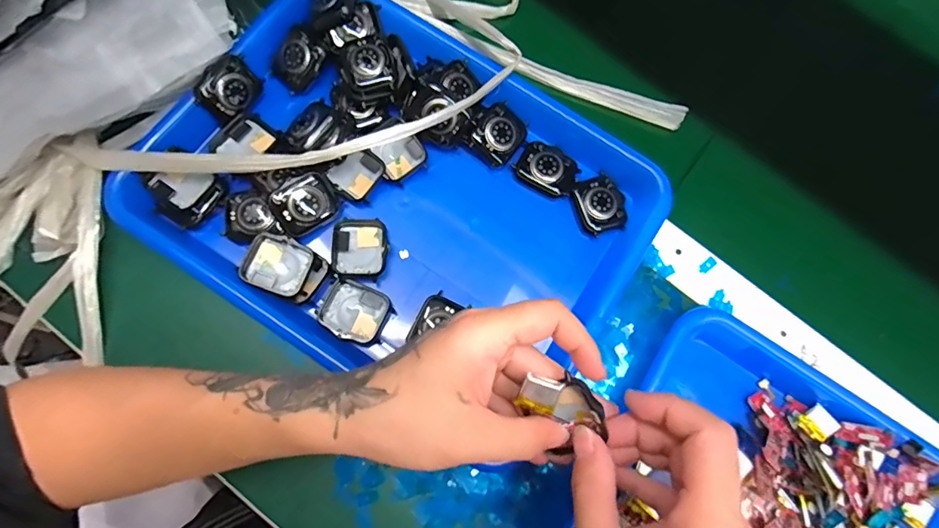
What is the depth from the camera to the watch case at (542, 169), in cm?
36.1
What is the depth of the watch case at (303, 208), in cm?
33.1
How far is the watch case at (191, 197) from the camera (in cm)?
32.4
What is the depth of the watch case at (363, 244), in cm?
33.7
